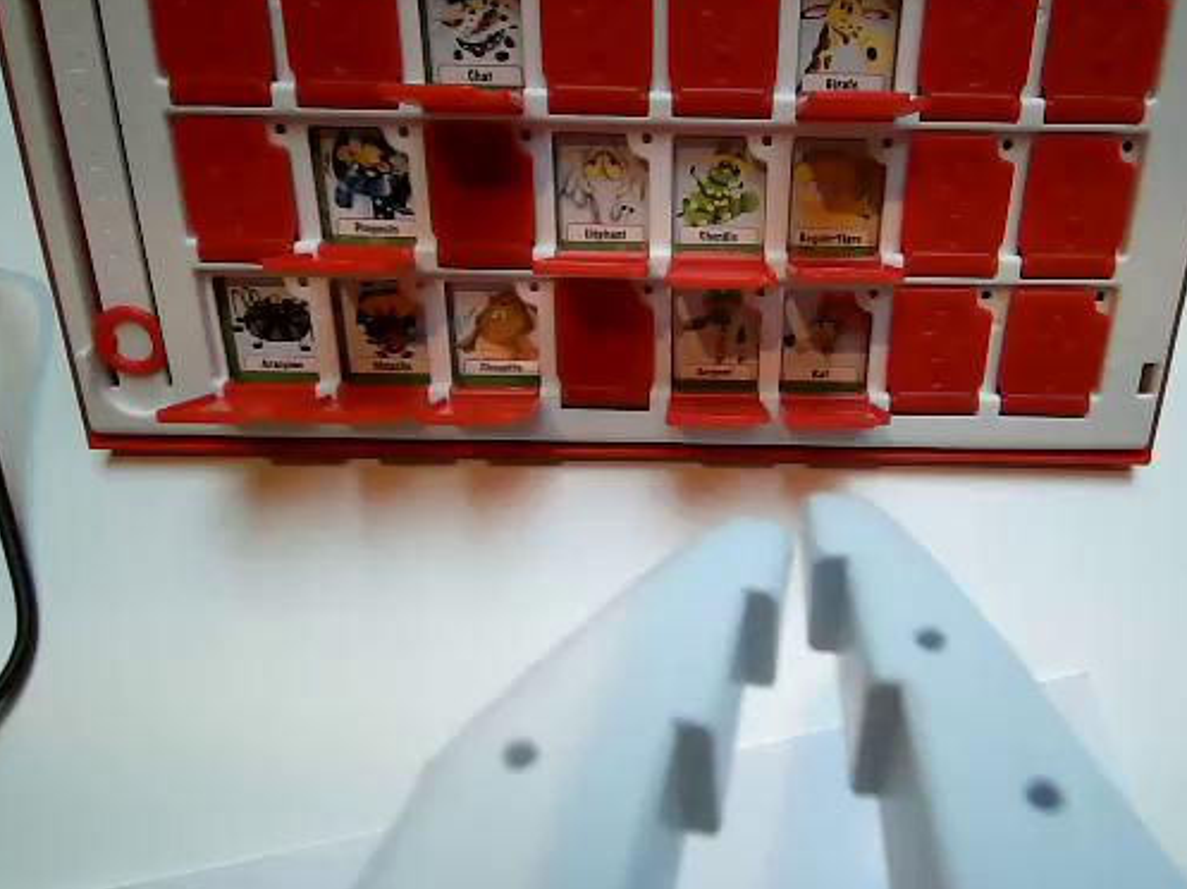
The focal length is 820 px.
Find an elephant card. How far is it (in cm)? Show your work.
Position in the image: (605, 194)
Edges: (601, 137), (601, 249)
Size in the image = 249 − 137 = 112 px
True size ≈ 2.9 cm
Depth = focal length × true size ÷ size in the image = 820 × 2.9 ÷ 112 = 21.2 cm
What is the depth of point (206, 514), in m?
0.241
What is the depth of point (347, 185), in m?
0.221
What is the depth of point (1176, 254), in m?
0.223
